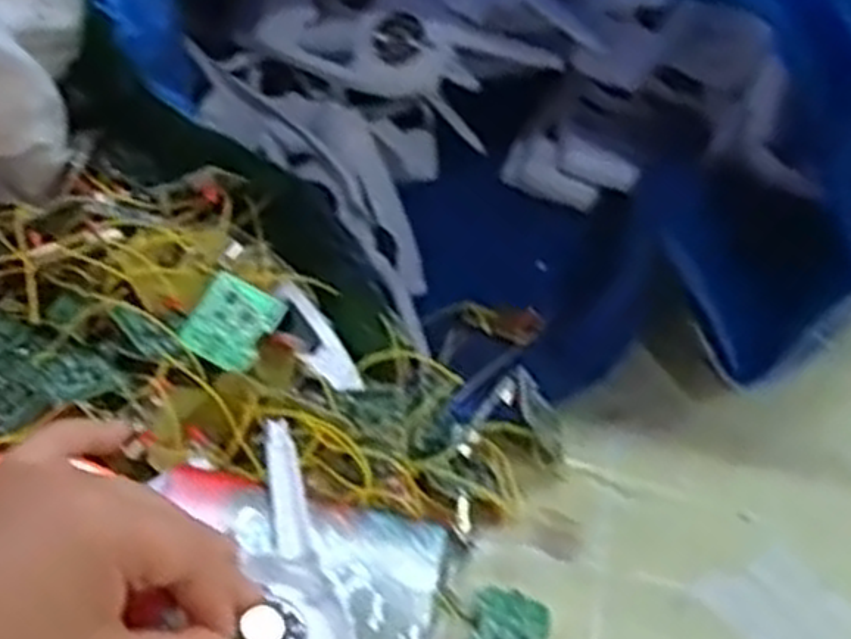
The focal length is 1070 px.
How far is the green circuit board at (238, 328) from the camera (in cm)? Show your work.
Endpoints: (254, 285), (206, 362)
True span ≈ 4.1 cm
Span in the image = √((254 - 206)² + (362 - 285)²) = 91 px
Distance = focal length · true span / span in the image = 1070 · 4.1 / 91 = 48.2 cm
